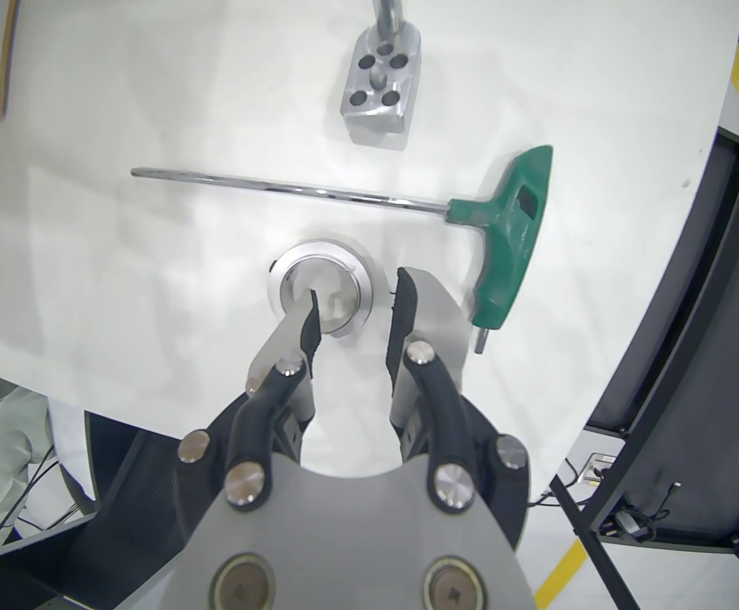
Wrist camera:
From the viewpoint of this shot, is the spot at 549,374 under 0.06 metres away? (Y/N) N
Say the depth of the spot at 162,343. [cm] 15.5 centimetres
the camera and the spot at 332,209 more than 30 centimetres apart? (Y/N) N
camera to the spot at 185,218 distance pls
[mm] 134 millimetres
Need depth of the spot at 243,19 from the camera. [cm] 10.8 centimetres
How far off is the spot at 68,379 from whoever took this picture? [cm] 16.9 centimetres
